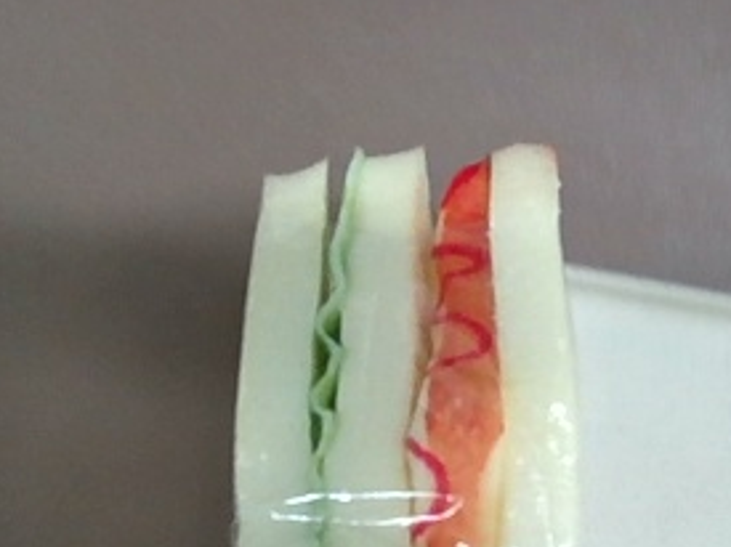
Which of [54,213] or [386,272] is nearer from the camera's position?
[386,272]

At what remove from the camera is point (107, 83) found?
0.305 m

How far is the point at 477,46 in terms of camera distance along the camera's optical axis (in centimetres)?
29.3

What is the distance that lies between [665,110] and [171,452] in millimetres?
173

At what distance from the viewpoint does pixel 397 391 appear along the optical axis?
12.8cm

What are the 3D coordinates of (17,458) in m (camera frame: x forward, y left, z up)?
(0.314, 0.098, -0.054)

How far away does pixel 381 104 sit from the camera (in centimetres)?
29.7

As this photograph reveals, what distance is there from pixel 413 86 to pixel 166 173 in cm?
7.4

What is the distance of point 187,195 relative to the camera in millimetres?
304

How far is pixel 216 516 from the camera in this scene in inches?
12.14

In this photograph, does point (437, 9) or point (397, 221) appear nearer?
point (397, 221)

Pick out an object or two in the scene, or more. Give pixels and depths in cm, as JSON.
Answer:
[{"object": "sandwich", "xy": [410, 476], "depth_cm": 12.4}]

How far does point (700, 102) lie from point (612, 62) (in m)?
0.028

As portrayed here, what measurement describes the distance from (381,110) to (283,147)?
0.097ft

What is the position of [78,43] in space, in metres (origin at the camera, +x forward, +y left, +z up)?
(0.305, 0.077, 0.063)

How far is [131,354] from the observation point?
0.309 metres

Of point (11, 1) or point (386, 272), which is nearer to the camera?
point (386, 272)

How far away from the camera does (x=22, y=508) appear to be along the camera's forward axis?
31.5 centimetres
